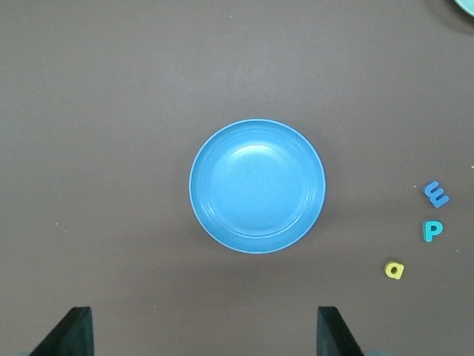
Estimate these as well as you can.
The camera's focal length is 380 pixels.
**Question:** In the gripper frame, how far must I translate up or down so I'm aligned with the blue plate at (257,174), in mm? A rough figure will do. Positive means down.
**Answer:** -22

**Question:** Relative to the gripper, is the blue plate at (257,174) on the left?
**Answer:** No

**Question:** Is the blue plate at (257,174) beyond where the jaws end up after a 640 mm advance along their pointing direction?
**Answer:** No

